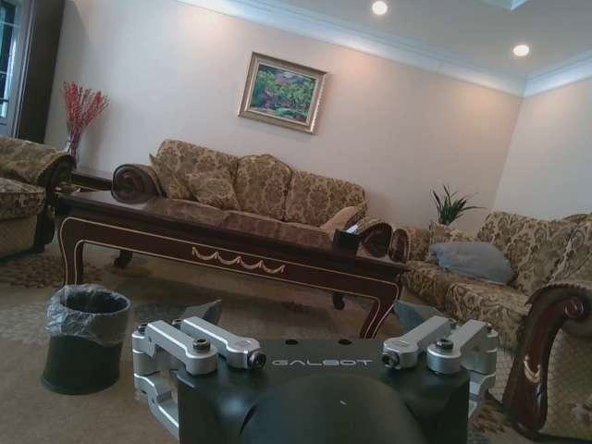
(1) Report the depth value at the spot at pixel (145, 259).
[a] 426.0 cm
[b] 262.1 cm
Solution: [b]
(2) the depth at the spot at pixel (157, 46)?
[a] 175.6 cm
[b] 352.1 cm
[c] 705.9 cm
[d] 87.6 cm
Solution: [b]
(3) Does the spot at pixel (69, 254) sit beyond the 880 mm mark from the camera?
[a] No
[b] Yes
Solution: [b]
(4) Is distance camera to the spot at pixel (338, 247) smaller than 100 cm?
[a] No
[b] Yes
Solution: [a]
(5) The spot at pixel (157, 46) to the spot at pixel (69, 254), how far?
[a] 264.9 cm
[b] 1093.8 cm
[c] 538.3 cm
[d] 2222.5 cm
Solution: [a]
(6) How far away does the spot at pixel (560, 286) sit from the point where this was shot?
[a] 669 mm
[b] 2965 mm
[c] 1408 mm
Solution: [c]
